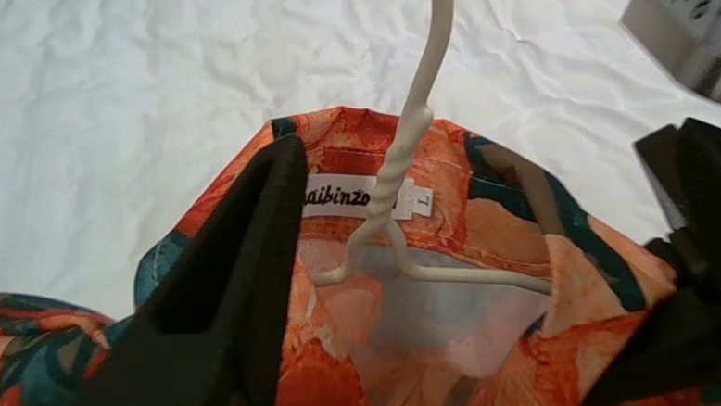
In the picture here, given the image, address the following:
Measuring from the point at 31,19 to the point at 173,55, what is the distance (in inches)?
8.71

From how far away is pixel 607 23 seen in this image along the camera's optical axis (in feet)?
2.201

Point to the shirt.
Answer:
(421, 377)

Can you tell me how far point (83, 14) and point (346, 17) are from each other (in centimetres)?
34.4

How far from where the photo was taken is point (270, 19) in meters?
0.768

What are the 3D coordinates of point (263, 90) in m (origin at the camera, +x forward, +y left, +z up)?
(0.687, 0.104, 0.126)

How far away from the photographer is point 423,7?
29.09 inches

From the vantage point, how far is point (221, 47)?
29.31 inches

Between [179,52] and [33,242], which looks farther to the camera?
[179,52]

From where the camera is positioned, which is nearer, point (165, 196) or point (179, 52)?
point (165, 196)

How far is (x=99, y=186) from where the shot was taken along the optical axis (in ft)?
2.046

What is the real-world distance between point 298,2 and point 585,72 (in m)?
0.378

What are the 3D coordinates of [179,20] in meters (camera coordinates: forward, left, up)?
(0.790, 0.226, 0.232)

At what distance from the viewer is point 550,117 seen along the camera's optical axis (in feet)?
1.947

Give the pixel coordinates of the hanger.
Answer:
[430, 63]

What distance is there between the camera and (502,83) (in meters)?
0.636

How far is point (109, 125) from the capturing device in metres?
0.680

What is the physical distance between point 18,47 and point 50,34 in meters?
0.038
